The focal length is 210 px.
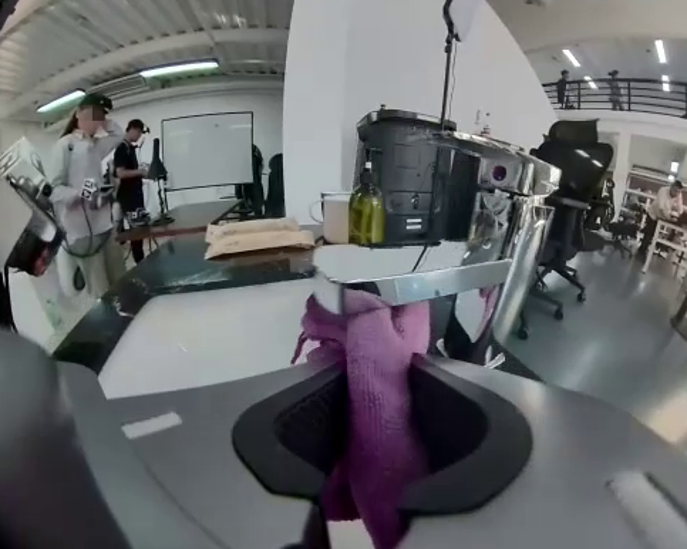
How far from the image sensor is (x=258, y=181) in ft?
8.410

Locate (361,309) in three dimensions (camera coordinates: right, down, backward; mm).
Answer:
(9, 17, -106)

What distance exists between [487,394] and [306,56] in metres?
1.053

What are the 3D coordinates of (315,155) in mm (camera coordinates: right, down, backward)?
(-128, -476, -799)

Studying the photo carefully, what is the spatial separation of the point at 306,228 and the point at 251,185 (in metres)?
2.503

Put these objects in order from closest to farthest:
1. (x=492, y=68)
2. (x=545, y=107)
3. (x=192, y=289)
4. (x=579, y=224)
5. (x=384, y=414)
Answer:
(x=384, y=414), (x=192, y=289), (x=579, y=224), (x=492, y=68), (x=545, y=107)

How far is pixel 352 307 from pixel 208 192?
10.603 ft

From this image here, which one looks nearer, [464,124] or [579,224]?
[579,224]

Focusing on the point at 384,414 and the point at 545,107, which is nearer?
the point at 384,414

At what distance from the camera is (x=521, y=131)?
1.507 m

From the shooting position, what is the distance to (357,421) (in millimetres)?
98

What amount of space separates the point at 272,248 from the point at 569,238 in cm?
111.1

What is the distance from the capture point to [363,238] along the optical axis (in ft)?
1.103

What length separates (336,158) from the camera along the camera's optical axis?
2.697ft

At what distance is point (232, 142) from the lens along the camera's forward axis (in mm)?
2274

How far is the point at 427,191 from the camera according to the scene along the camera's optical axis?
3.611ft

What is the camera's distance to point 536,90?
1.510 metres

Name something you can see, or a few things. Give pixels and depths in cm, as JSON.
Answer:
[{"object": "faucet", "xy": [428, 279], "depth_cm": 9.5}, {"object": "purple cloth", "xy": [377, 361], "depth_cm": 9.9}]
